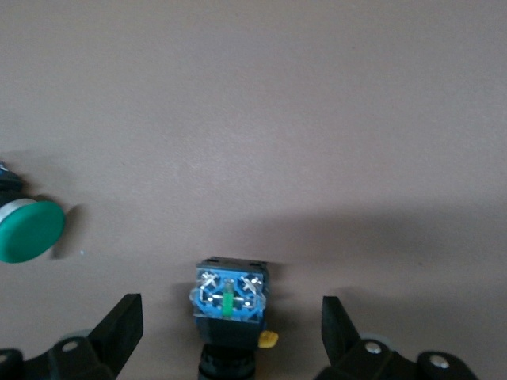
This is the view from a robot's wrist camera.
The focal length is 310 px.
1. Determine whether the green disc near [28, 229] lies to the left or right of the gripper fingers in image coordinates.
Left.
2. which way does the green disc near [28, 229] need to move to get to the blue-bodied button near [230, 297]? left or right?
Right.
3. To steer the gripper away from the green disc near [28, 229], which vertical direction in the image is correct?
Down.
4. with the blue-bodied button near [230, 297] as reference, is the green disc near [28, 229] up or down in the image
Up.
